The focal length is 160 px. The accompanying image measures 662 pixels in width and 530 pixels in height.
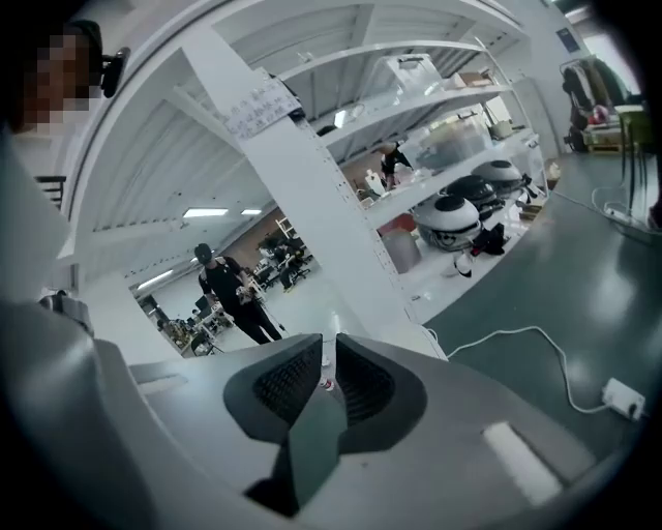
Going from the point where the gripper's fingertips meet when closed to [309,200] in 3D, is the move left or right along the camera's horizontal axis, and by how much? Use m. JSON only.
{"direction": "left", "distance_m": 0.076}

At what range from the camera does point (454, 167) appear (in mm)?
685

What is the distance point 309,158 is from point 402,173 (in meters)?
0.933

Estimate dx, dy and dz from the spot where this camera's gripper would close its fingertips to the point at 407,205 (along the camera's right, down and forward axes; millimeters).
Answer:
(361, -318, 568)

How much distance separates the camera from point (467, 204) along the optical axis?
68.8 cm

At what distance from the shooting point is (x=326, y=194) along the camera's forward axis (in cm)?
55.5

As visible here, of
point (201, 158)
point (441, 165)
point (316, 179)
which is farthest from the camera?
point (201, 158)

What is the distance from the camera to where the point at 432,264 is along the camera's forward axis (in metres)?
0.812

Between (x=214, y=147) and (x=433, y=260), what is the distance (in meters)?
3.033

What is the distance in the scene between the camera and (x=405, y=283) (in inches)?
33.09

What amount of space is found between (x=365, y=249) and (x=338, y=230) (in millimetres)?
135

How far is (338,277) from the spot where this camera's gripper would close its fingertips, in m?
0.531

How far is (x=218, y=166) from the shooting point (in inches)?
84.39

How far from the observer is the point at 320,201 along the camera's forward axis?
55.9cm

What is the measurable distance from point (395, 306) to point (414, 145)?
123.0 centimetres

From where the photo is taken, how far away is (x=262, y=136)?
475 mm

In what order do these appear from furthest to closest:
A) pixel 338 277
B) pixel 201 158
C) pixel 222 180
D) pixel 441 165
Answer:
pixel 222 180 > pixel 201 158 > pixel 441 165 > pixel 338 277

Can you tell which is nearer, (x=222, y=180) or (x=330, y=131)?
(x=330, y=131)

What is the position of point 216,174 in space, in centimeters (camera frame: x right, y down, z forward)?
(-214.8, -162.4, 230.1)

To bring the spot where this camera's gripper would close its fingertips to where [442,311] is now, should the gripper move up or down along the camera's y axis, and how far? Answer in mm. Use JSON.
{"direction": "down", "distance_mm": 258}

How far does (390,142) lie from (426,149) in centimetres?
34.5

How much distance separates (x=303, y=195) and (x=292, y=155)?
0.159 m

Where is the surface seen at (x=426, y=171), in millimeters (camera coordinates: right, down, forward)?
(629, -600, 863)

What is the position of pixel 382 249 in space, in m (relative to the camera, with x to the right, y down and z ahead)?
(0.236, -0.054, 0.716)

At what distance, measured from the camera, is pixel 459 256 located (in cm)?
75.2

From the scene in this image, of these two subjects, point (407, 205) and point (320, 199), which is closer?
point (320, 199)

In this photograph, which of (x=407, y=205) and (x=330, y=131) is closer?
(x=330, y=131)
